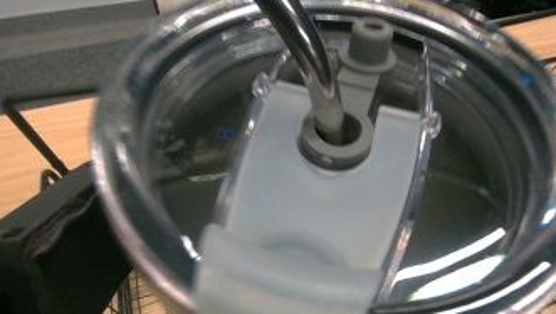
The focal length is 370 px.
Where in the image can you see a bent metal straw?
(294, 34)

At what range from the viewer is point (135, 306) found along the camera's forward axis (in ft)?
0.672

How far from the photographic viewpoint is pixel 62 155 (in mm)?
279

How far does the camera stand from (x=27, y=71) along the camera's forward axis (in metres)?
1.314

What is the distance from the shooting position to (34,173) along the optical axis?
10.57 inches

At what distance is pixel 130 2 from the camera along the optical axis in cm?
155.5

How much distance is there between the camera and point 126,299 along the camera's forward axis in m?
0.207

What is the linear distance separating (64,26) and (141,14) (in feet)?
0.943

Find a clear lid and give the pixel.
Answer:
(345, 219)

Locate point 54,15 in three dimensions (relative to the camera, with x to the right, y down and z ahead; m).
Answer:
(-0.880, -0.557, 1.524)

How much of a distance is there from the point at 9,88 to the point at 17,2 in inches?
17.56

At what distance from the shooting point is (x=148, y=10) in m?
1.539

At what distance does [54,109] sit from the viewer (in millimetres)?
312

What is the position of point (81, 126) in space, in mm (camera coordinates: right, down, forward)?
(-153, -23, 298)
